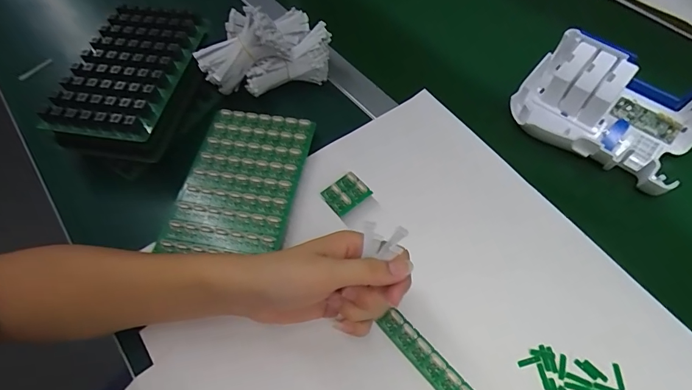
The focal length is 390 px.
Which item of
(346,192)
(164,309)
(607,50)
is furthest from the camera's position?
(607,50)

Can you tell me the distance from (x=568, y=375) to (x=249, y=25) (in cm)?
46.8

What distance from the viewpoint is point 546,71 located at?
50.2 centimetres

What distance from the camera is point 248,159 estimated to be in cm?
43.0

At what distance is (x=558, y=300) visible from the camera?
0.374 metres

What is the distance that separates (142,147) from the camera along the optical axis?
0.404m

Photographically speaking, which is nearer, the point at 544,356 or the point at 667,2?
the point at 544,356

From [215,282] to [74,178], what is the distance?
291mm

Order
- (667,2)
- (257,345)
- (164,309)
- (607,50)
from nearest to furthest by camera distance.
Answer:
(164,309)
(257,345)
(607,50)
(667,2)

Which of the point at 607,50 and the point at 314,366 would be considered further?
the point at 607,50

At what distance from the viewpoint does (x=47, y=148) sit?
1.445 feet

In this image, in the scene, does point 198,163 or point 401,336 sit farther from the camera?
point 198,163

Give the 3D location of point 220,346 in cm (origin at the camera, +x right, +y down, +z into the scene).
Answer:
(-11.2, 13.6, 35.0)

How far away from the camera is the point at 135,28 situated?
1.476ft

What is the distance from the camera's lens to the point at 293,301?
27.9cm

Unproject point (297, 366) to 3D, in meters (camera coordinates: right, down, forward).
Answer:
(-0.043, 0.152, 0.347)

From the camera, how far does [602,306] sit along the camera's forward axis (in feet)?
1.180

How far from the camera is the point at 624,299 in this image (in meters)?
0.353

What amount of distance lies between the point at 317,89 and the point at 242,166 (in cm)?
15.6

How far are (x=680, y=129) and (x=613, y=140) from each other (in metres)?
0.083

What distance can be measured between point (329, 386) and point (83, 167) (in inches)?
14.30

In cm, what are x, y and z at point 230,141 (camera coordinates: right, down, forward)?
(-13.2, -6.1, 44.5)

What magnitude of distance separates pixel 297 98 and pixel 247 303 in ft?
1.010
